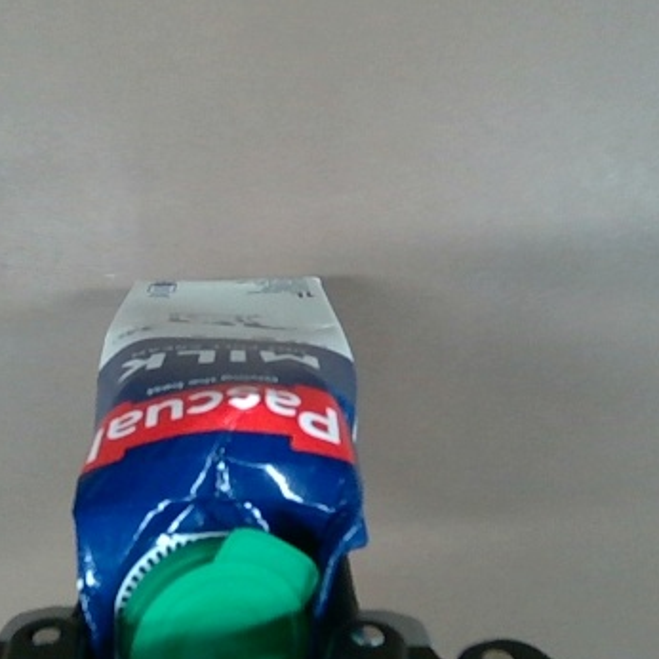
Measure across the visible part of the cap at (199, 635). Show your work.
Physical size ≈ 3.0 cm
Endpoints: (116, 621), (305, 654)
Size in the image = √((305 − 116)² + (654 − 621)²) = 192 px
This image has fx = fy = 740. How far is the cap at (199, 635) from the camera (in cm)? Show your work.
Depth = focal length × physical size ÷ size in the image = 740 × 3.0 ÷ 192 = 11.6 cm
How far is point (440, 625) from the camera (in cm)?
37.6
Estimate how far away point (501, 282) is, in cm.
35.7
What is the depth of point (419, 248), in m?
0.353
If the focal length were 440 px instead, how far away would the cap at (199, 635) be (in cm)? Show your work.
Depth = focal length × physical size ÷ size in the image = 440 × 3.0 ÷ 192 = 6.9 cm
